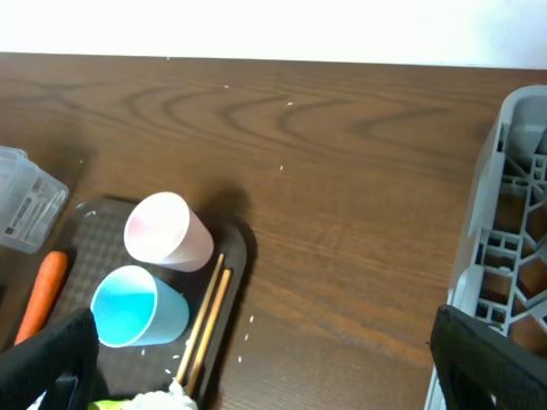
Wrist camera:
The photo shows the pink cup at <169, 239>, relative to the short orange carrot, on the right.
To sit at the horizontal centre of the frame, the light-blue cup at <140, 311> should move right.
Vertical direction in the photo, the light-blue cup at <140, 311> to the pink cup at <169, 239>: up.
